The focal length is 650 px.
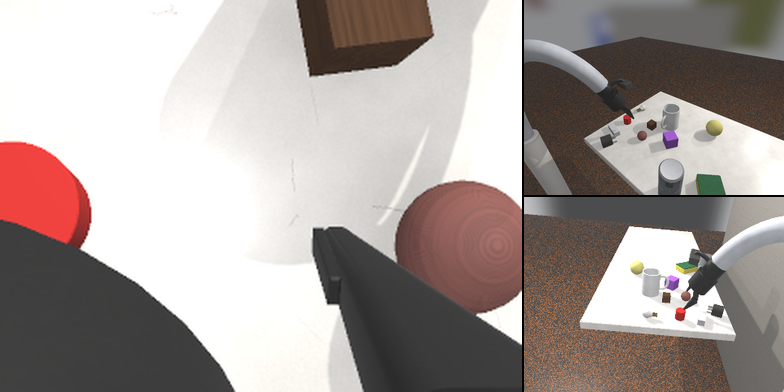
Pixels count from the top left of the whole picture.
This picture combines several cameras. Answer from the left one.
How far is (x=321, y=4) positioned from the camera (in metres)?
0.193

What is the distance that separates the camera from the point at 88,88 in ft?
0.671

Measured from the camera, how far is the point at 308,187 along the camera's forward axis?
21.3 centimetres

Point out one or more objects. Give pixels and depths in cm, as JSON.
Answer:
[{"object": "ball", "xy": [468, 243], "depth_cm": 18.0}, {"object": "block", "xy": [362, 6], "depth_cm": 18.9}, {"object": "cylinder", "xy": [22, 190], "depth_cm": 16.5}]

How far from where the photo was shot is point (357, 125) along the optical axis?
218 mm

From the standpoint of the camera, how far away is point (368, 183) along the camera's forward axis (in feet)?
0.711

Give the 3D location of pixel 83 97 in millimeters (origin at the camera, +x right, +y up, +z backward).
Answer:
(-57, 32, -204)

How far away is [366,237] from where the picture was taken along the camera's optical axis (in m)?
0.215

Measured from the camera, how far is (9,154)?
6.51 inches

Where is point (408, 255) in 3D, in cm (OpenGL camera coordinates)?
(4.3, -1.7, -19.1)

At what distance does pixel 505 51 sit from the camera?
0.229m
